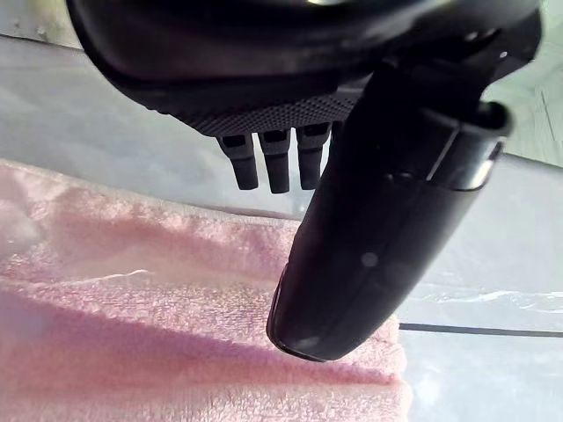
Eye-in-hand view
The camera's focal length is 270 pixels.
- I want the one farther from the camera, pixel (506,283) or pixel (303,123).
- Pixel (506,283).
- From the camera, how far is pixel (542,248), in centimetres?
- Estimated at 31.7 cm.
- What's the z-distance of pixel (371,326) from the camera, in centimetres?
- Roughly 6.4 cm.
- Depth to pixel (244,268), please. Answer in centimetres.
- Depth: 20.8 cm.
